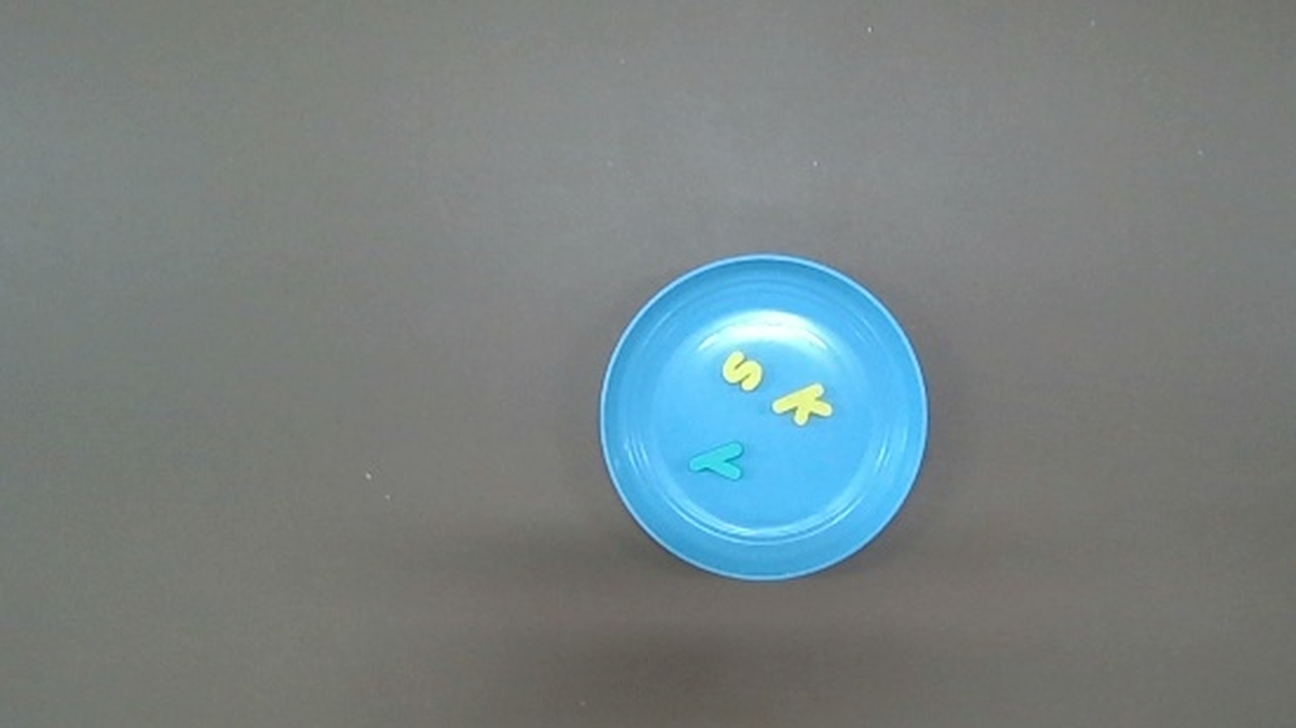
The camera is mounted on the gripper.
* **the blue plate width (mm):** 199
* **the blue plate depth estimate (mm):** 571
